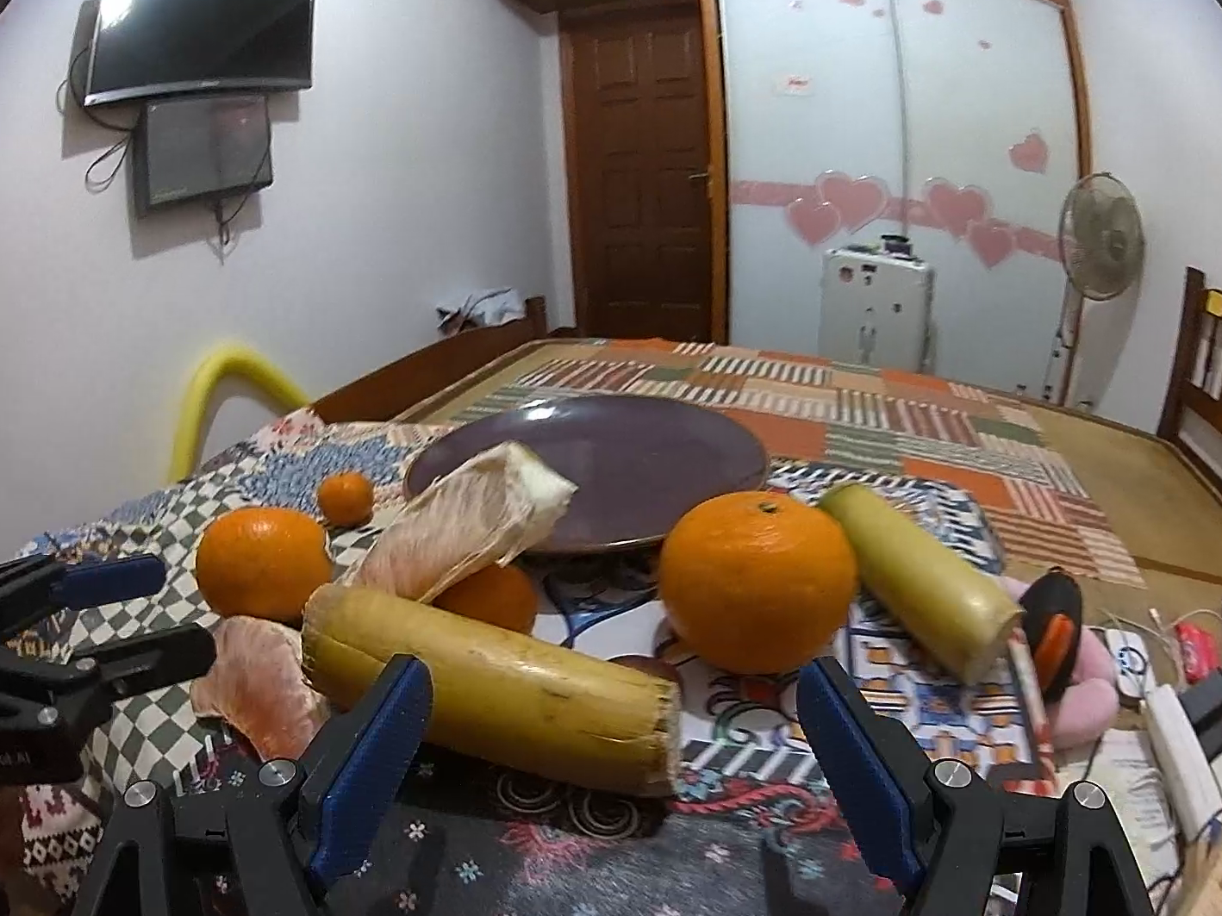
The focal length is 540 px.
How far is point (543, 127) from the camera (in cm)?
224.3
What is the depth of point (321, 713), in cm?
14.0
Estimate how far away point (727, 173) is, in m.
1.675
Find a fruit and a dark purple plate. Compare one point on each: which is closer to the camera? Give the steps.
Fruit: at (757, 572), depth ≈ 15.0 cm
Dark purple plate: at (643, 459), depth ≈ 30.3 cm
Comparison: 15.0 < 30.3
Closer: fruit
